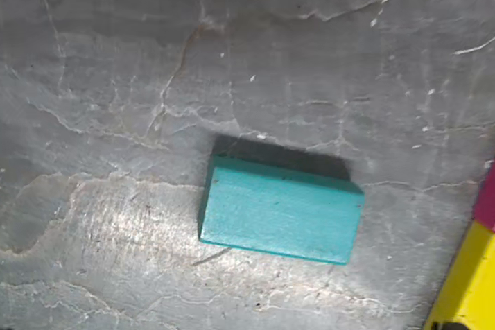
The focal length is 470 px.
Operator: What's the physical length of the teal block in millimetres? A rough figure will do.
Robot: around 60 millimetres
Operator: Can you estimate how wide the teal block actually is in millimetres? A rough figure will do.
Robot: around 30 millimetres
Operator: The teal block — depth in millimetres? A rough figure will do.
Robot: around 176 millimetres
